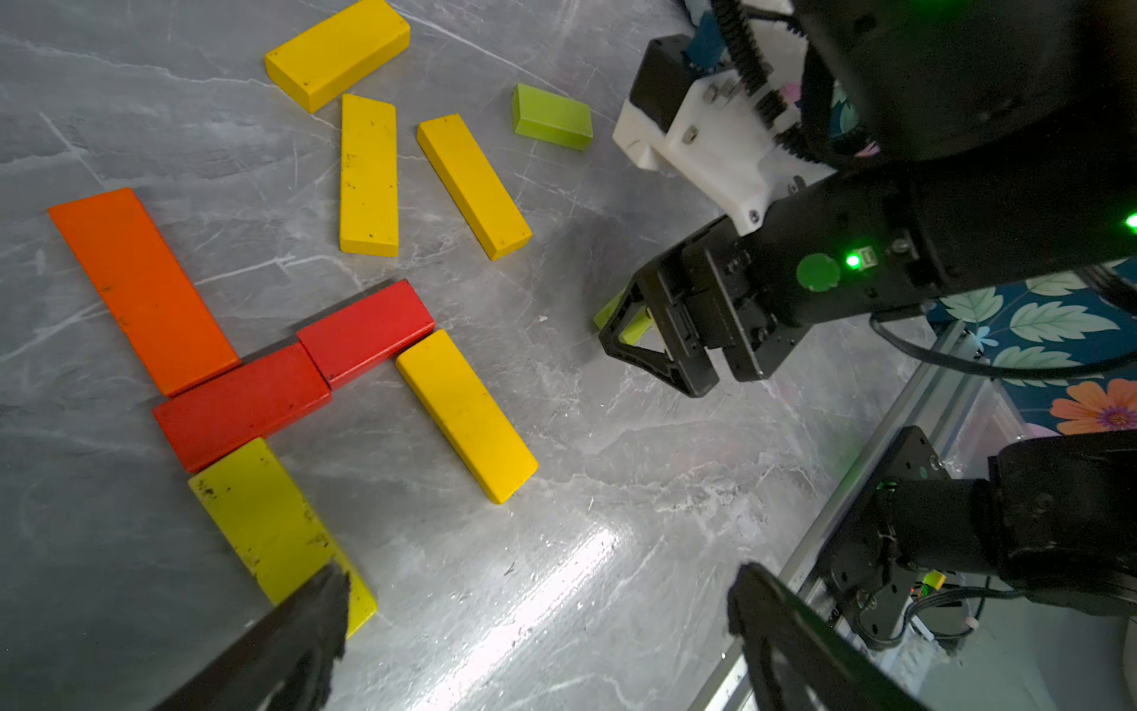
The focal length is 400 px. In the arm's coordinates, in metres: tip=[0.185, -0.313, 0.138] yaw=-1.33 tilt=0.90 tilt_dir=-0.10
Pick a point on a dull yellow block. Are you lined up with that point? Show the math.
Dull yellow block: at (270, 529)
Where the gripper would land if lowered straight down: (452, 547)
Gap right in the image ≈ -0.079 m
Gap up in the image ≈ 0.009 m
Image right, in the arm's axes = (cos(yaw), sin(yaw)) = (cos(-1.33), sin(-1.33)) = (0.238, -0.971)
Image up, in the arm's axes = (-sin(yaw), cos(yaw)) = (0.971, 0.238)
Move = gap right · image right + gap up · image up = -0.079 · (0.238, -0.971) + 0.009 · (0.971, 0.238) = (-0.010, 0.079) m
New position = tip + move = (0.185, -0.313) + (-0.010, 0.079) = (0.175, -0.234) m
Length of the move = √((-0.010)² + 0.079²) = 0.080 m
Lined up (within 0.02 m)? 0.080 ≥ 0.02, so no
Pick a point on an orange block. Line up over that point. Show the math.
Orange block: at (145, 290)
Where the gripper would land if lowered straight down: (452, 547)
Gap right in the image ≈ -0.143 m
Gap up in the image ≈ 0.100 m
Image right, in the arm's axes = (cos(yaw), sin(yaw)) = (cos(-1.33), sin(-1.33)) = (0.238, -0.971)
Image up, in the arm's axes = (-sin(yaw), cos(yaw)) = (0.971, 0.238)
Move = gap right · image right + gap up · image up = -0.143 · (0.238, -0.971) + 0.100 · (0.971, 0.238) = (0.063, 0.163) m
New position = tip + move = (0.185, -0.313) + (0.063, 0.163) = (0.248, -0.150) m
Length of the move = √(0.063² + 0.163²) = 0.175 m
Already lined up (within 0.02 m)? 0.175 ≥ 0.02, so no
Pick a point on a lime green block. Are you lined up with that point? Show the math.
Lime green block: at (553, 116)
Where the gripper would land if lowered straight down: (452, 547)
Gap right in the image ≈ 0.046 m
Gap up in the image ≈ 0.276 m
Image right, in the arm's axes = (cos(yaw), sin(yaw)) = (cos(-1.33), sin(-1.33)) = (0.238, -0.971)
Image up, in the arm's axes = (-sin(yaw), cos(yaw)) = (0.971, 0.238)
Move = gap right · image right + gap up · image up = 0.046 · (0.238, -0.971) + 0.276 · (0.971, 0.238) = (0.279, 0.021) m
New position = tip + move = (0.185, -0.313) + (0.279, 0.021) = (0.464, -0.292) m
Length of the move = √(0.279² + 0.021²) = 0.280 m
Lined up (within 0.02 m)? 0.280 ≥ 0.02, so no
